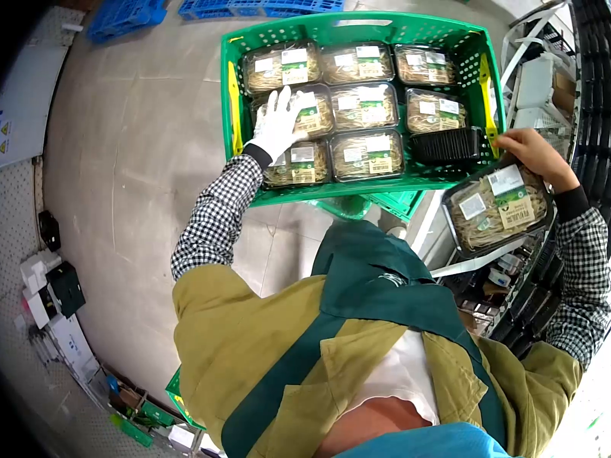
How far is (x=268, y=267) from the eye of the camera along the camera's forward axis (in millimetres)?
1526

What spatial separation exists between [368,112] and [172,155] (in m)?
1.34

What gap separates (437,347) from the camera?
0.18m

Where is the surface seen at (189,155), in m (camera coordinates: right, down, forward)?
(-0.777, -0.479, 1.367)

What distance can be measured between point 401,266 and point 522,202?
0.30 m

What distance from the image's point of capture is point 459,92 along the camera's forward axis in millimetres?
488

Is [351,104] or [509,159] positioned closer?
[509,159]

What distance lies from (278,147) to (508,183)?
399 millimetres

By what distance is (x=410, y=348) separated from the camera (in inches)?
8.60

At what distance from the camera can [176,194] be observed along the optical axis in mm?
1453

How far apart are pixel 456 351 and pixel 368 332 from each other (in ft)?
0.34

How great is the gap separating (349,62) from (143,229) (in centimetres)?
184.8

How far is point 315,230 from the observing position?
1.43 m

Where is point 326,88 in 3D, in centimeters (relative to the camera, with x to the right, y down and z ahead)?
(3.7, -31.2, 45.6)

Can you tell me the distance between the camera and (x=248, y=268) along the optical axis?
1558 millimetres

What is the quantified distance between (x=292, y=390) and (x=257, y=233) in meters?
1.34

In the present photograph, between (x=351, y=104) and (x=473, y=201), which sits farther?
(x=351, y=104)

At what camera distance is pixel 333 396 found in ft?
0.48

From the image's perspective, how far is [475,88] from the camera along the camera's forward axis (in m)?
0.40

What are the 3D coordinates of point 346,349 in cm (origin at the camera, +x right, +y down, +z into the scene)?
(3.4, 10.7, 18.8)
